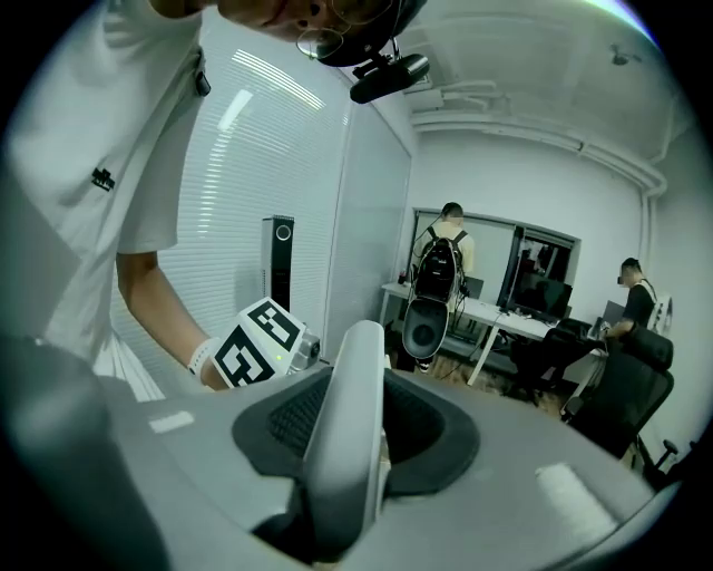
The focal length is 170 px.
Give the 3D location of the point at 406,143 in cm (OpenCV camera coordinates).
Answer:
(56.8, -166.8, 157.4)

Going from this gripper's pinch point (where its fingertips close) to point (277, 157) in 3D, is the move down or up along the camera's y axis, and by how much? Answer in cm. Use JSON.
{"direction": "up", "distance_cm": 66.2}

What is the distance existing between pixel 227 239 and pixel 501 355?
10.187 ft

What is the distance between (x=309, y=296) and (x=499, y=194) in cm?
237.0

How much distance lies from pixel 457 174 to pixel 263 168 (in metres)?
2.230

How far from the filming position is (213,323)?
0.591 meters

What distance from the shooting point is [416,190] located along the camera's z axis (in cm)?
206.3

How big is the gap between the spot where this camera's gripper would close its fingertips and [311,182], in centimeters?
100.1

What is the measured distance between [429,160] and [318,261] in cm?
215.0

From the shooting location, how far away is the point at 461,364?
1775mm

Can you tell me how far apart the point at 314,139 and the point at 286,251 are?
758 mm

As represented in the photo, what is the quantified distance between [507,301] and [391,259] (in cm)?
158.9

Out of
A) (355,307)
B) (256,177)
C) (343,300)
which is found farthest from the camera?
(355,307)

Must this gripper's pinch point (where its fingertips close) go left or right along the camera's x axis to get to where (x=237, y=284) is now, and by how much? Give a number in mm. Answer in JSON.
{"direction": "left", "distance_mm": 521}

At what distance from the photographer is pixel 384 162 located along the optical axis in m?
1.357

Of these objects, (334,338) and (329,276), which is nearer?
(329,276)

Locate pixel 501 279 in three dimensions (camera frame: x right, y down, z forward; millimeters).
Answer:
(1845, -97, 1768)

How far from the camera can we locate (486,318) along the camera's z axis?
1.283 m

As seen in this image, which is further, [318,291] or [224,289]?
[318,291]

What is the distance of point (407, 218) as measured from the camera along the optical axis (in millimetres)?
2069

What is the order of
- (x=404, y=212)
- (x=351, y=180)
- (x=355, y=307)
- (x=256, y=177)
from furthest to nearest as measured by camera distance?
(x=404, y=212) → (x=355, y=307) → (x=351, y=180) → (x=256, y=177)

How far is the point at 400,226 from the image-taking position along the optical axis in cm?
197.2

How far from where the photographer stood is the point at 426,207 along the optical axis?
2046 mm

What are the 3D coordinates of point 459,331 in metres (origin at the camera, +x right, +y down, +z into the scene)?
(1.618, 0.709, 2.390)

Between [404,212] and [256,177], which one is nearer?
[256,177]

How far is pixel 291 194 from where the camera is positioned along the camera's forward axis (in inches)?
30.13

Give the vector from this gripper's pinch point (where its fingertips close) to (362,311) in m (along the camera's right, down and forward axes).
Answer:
(0.063, 0.199, 1.593)
